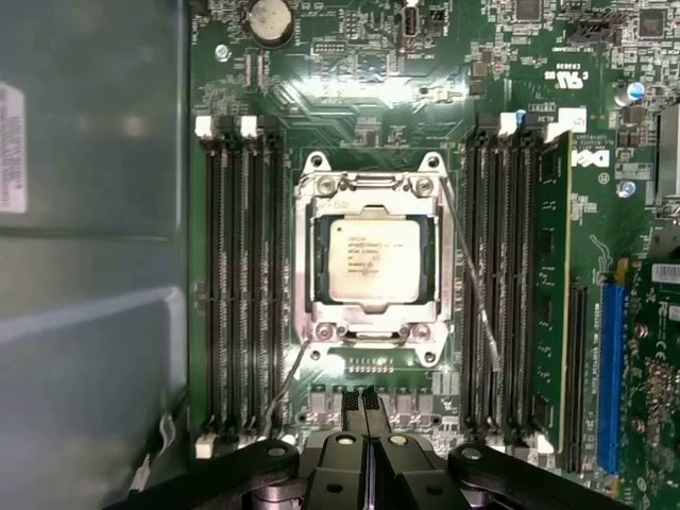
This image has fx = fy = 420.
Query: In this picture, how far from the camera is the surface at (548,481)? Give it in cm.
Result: Maybe 9.5 centimetres.
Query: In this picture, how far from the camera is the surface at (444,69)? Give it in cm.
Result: Maybe 20.1 centimetres.
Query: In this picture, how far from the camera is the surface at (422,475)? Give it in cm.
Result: Maybe 9.6 centimetres.
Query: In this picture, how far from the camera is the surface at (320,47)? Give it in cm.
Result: Maybe 20.2 centimetres.
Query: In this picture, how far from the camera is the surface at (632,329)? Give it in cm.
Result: Maybe 18.5 centimetres.
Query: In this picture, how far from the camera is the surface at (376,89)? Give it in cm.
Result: Maybe 20.2 centimetres.
